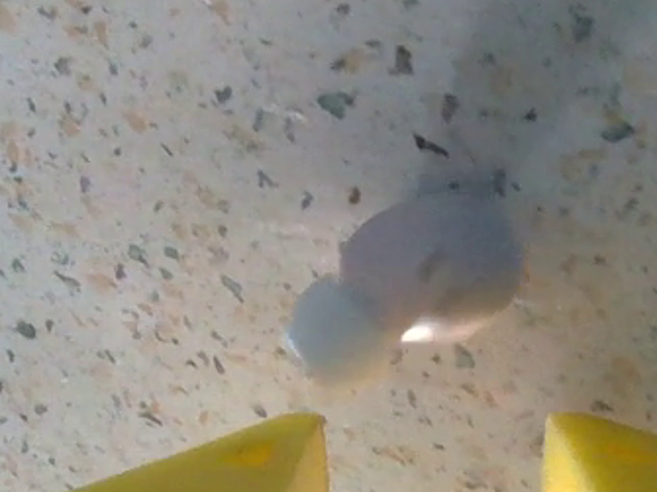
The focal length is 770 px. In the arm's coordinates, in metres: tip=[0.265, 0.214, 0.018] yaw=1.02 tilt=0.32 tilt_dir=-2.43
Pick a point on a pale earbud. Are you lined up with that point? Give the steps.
Pale earbud: at (416, 281)
Where the gripper would land: (454, 406)
Gap right in the picture ≈ -0.002 m
Gap up in the picture ≈ 0.023 m
Picture right, in the arm's axes = (cos(yaw), sin(yaw)) = (cos(1.02), sin(1.02)) = (0.523, 0.852)
Picture up, in the arm's axes = (-sin(yaw), cos(yaw)) = (-0.852, 0.523)
Move = gap right × picture right + gap up × picture up = -0.002 × (0.523, 0.852) + 0.023 × (-0.852, 0.523) = (-0.021, 0.010) m
Target = tip + move = (0.265, 0.214) + (-0.021, 0.010) = (0.244, 0.224) m
Length of the move = √((-0.021)² + 0.010²) = 0.023 m
Lined up (within 0.02 m)? 0.023 ≥ 0.02, so no
